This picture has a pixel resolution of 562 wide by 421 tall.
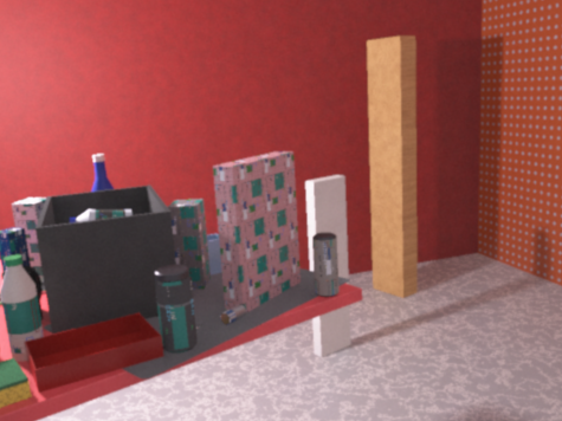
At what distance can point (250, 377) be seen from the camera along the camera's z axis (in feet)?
9.006

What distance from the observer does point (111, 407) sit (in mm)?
2544

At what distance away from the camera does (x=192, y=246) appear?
52.12 inches

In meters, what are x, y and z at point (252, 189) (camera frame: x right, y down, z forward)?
(-0.058, -0.042, 1.174)

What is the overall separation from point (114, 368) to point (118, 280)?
0.756ft

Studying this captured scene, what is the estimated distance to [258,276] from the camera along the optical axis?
3.978ft

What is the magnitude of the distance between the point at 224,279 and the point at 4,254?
48.9 centimetres

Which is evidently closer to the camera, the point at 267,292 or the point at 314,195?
the point at 267,292

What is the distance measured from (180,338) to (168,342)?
23 millimetres

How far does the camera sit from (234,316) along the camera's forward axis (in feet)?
3.719

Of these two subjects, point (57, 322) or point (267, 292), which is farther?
point (267, 292)

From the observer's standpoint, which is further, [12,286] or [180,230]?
[180,230]

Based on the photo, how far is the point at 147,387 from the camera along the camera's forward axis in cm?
270.4

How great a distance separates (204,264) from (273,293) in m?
0.194

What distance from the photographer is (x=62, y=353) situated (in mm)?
1040

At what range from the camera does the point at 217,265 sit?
1451mm

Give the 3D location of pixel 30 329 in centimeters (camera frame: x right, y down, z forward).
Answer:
(-45.2, 21.4, 101.8)
